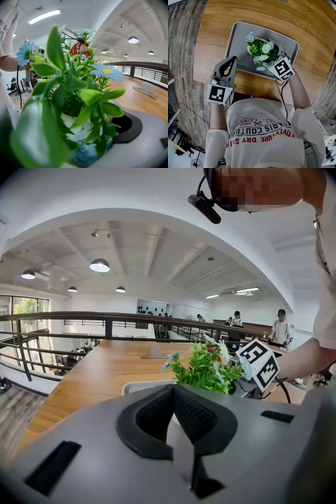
closer to camera: pixel 125,256 or pixel 159,381?
pixel 159,381
closer to camera: pixel 219,292 or pixel 219,256?
pixel 219,256
What's the spatial distance between pixel 125,256 and pixel 219,256 (feet)? Just the number.
13.0
